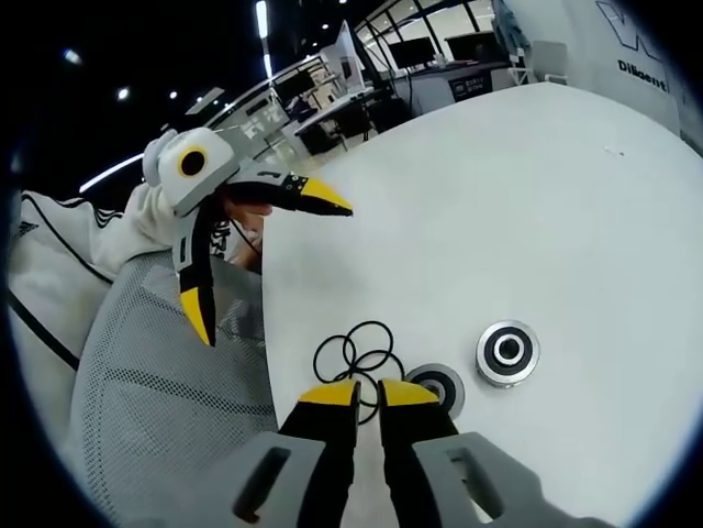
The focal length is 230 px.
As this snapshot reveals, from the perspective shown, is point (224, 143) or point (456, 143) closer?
point (224, 143)

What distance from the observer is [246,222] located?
0.26 m

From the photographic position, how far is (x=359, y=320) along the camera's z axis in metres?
0.20

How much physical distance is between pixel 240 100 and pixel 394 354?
602.7 cm

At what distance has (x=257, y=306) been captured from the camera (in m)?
0.29

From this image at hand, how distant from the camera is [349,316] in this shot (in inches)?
8.09

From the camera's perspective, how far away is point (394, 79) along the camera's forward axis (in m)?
1.83

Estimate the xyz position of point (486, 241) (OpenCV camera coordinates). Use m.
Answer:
(0.113, -0.027, 0.190)

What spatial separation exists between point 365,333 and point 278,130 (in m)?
5.54

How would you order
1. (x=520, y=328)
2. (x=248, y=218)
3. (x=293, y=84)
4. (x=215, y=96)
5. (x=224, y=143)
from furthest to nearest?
(x=215, y=96) > (x=293, y=84) > (x=248, y=218) > (x=224, y=143) > (x=520, y=328)

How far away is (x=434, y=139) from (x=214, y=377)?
50.1 centimetres

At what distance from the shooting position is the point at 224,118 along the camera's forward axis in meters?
3.81

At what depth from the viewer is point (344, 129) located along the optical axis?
330.6cm

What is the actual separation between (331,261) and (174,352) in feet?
0.69

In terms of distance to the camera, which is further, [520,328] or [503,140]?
[503,140]

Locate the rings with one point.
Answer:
(354, 354)

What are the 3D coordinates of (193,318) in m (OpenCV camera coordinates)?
(-0.130, 0.037, 0.143)

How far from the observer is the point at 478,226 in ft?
0.67
